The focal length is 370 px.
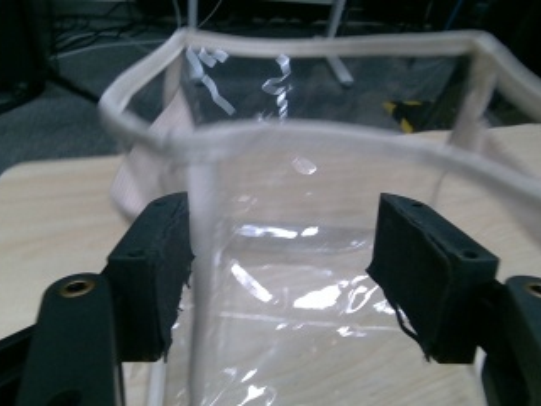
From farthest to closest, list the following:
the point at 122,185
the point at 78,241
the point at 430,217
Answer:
the point at 122,185, the point at 78,241, the point at 430,217

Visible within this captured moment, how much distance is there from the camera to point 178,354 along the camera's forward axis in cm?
25.9

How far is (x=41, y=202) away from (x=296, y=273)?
24.1 centimetres

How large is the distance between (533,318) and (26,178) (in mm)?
399

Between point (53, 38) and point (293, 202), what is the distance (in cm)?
191.6

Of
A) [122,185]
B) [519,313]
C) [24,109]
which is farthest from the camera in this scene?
[24,109]

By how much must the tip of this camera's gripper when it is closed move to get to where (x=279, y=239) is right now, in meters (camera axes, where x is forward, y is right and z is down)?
(0.228, 0.004, 0.026)

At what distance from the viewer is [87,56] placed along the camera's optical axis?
1727 millimetres

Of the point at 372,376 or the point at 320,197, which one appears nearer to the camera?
the point at 372,376

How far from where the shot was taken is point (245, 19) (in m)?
2.252

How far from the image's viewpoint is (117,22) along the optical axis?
198.4 cm

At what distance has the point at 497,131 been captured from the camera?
55.4 centimetres

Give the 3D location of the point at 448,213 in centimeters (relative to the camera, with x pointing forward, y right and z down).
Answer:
(41.1, 19.5, 1.2)

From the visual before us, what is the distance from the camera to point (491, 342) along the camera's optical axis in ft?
0.229

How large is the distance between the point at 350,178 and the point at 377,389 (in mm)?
217

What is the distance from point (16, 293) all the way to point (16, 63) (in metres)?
1.430

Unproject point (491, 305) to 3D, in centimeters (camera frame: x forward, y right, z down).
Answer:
(7.0, 4.1, 1.9)

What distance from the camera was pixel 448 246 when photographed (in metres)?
0.075

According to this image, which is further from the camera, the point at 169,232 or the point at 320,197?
the point at 320,197

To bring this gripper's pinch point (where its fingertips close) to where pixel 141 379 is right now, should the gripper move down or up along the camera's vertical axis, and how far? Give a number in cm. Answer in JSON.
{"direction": "down", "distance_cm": 11.2}

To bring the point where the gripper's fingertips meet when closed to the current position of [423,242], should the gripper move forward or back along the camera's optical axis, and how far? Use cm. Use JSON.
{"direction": "back", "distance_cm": 3.2}

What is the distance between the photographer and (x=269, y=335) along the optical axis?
280 mm

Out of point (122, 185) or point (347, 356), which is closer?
point (347, 356)

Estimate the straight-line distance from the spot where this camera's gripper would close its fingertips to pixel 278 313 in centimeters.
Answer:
19.6

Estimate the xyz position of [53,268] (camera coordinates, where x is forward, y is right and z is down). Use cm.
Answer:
(28.6, -17.5, 5.2)

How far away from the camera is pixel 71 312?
2.29 inches

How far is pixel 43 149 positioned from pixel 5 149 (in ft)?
0.398
